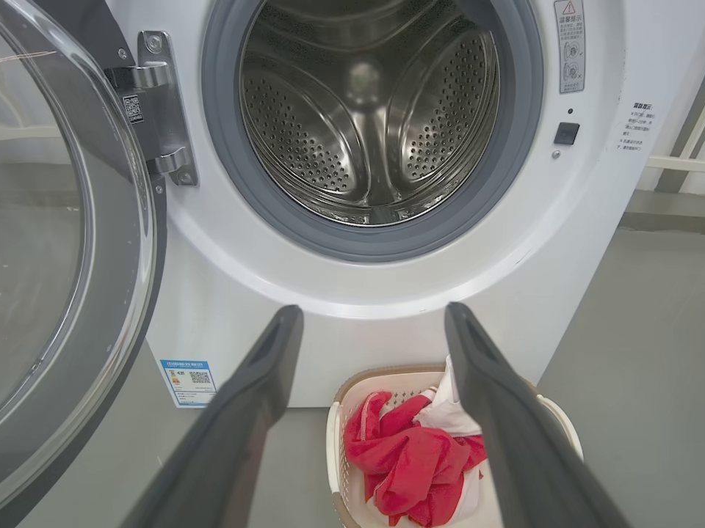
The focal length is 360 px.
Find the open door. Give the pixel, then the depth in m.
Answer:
(12, 257), 0.238 m

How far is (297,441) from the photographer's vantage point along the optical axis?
1.931 feet

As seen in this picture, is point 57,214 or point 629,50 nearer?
point 57,214

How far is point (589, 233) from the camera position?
0.424 m

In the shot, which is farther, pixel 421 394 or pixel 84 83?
pixel 421 394

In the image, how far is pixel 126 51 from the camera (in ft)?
0.997

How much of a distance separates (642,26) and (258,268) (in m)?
0.482

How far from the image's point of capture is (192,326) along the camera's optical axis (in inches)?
19.95

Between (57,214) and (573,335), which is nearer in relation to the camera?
(57,214)

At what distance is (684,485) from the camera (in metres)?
0.513

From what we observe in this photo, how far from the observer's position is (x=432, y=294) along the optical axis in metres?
0.494

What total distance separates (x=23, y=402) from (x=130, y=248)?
0.131 meters

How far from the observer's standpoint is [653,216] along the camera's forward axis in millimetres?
1287

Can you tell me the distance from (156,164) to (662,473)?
864mm

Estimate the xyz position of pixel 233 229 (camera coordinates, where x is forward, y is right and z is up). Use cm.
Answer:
(44.6, -14.5, 4.2)

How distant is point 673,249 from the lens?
1203mm

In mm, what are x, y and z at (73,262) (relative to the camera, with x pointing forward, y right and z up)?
(277, -213, 1)

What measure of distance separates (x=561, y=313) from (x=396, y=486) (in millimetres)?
329
